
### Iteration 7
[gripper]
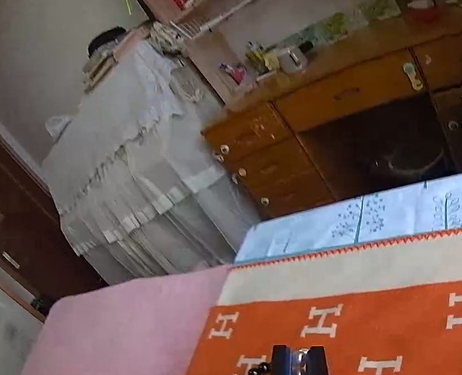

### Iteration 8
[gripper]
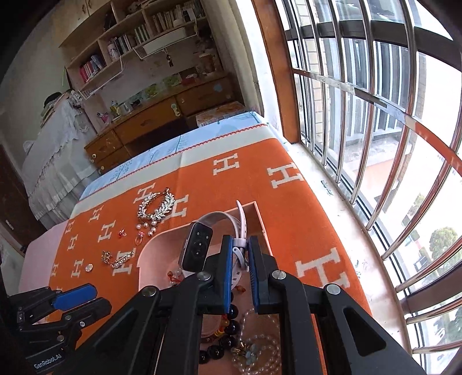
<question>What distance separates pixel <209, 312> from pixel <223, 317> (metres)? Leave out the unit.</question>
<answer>0.08</answer>
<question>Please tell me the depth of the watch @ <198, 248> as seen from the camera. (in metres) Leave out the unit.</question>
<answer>0.12</answer>
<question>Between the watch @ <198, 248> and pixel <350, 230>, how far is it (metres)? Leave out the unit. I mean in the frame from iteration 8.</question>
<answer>0.55</answer>
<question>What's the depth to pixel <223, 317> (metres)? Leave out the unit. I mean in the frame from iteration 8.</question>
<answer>0.12</answer>
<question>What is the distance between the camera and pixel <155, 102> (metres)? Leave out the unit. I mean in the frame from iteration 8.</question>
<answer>0.87</answer>
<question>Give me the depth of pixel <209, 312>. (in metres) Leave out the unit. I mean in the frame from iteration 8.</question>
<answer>0.06</answer>
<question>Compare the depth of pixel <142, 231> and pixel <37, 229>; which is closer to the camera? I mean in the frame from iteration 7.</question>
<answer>pixel <142, 231></answer>
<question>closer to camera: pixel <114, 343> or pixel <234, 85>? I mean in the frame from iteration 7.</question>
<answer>pixel <114, 343></answer>
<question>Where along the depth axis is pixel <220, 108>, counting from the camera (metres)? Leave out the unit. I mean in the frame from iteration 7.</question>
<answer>1.57</answer>
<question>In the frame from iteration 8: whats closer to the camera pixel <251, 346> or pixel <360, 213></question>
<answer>pixel <251, 346></answer>
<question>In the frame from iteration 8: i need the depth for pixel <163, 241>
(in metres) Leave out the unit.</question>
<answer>0.15</answer>
